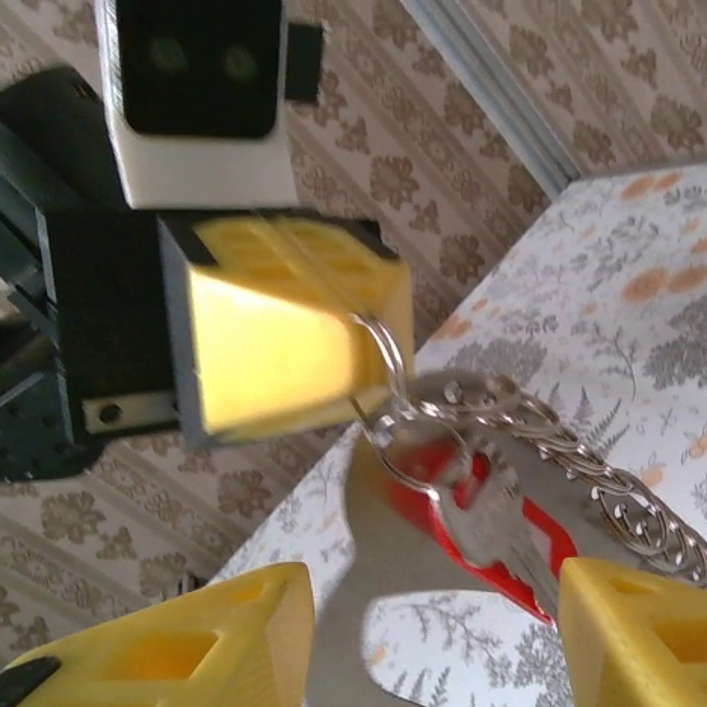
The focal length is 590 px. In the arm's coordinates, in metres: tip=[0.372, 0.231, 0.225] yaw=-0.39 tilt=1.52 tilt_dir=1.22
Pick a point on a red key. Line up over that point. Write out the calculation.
Red key: at (556, 537)
Going straight down, the gripper lands: below the image
Error right in the image ≈ 0.013 m
Error up in the image ≈ 0.019 m
Image right, in the arm's axes = (cos(yaw), sin(yaw)) = (cos(-0.39), sin(-0.39)) = (0.925, -0.380)
Image up, in the arm's axes = (-sin(yaw), cos(yaw)) = (0.380, 0.925)
Move = error right × image right + error up × image up = 0.013 × (0.925, -0.380) + 0.019 × (0.380, 0.925) = (0.019, 0.013) m
New position = tip + move = (0.372, 0.231) + (0.019, 0.013) = (0.391, 0.244) m
Distance to move = √(0.019² + 0.013²) = 0.023 m
Lined up before the move (within 0.02 m)? 0.023 ≥ 0.02, so no
